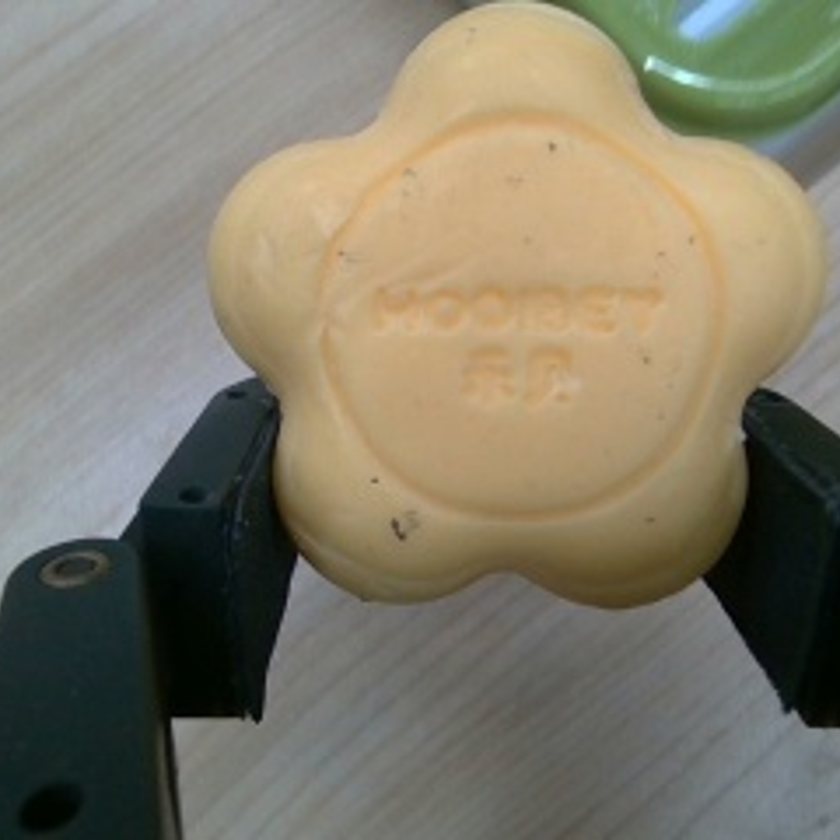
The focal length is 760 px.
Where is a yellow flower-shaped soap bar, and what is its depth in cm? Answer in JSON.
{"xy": [516, 271], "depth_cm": 6.1}
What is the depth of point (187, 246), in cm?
16.1
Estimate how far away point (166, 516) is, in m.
0.066
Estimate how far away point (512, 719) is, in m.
0.146
